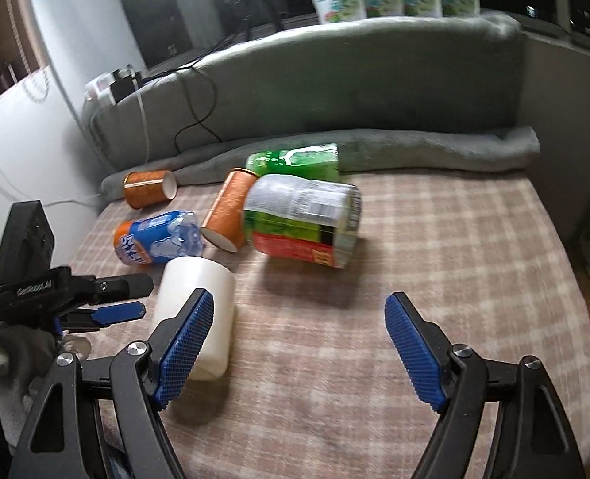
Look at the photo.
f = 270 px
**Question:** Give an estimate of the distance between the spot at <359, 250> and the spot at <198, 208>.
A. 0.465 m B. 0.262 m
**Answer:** B

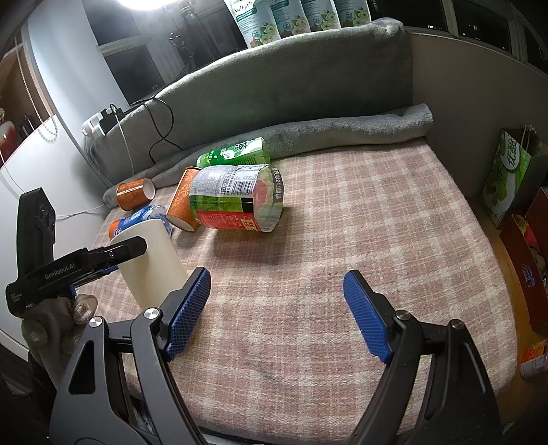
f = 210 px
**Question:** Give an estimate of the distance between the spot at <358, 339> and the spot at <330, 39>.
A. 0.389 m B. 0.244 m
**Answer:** A

